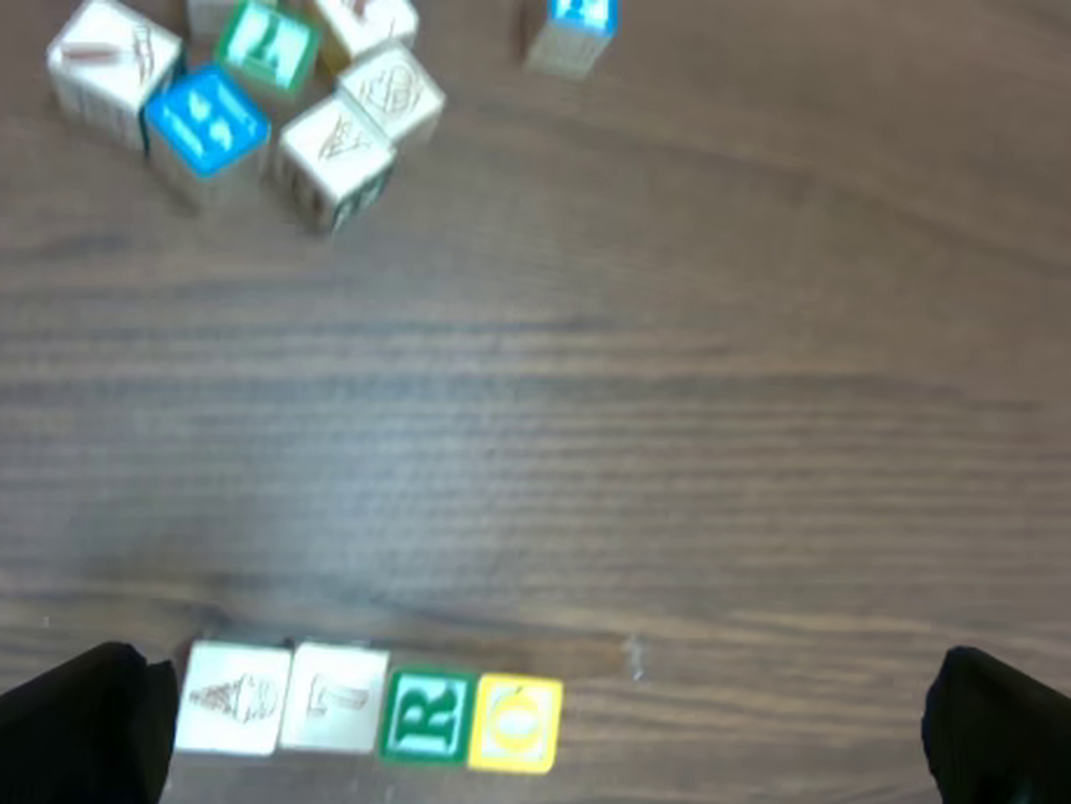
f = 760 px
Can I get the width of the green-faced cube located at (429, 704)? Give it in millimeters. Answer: 28 mm
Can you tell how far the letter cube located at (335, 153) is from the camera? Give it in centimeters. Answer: 26.7 cm
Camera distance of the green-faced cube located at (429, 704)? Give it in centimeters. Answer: 24.5 cm
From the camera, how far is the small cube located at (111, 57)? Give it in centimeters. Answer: 24.5 cm
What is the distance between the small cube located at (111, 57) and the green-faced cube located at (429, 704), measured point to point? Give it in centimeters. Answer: 23.5 cm
